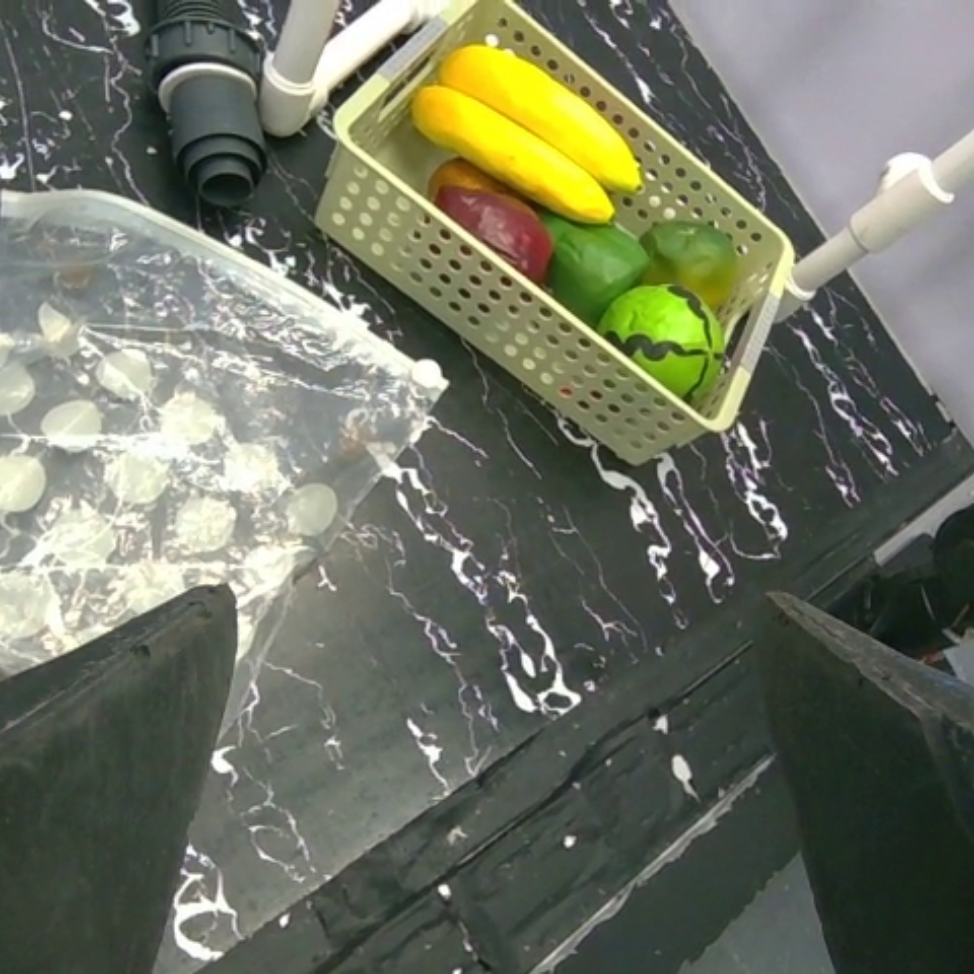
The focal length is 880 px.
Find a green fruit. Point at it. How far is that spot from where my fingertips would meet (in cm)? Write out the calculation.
Where the fingertips would meet: at (489, 600), depth ≈ 14.9 cm
Green fruit: at (660, 325), depth ≈ 52.6 cm
Ahead = object depth − fingertip depth = 52.6 − 14.9 = 37.7 cm
Right of the fingertips ≈ 9.6 cm
Down from the fingertips ≈ -12.0 cm
Distance = √(ahead² + right² + down²) = √(37.7² + 9.6² + (-12.0)²) = 40.7 cm
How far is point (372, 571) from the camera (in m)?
0.49
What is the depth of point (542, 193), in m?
0.57
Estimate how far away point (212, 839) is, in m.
0.40
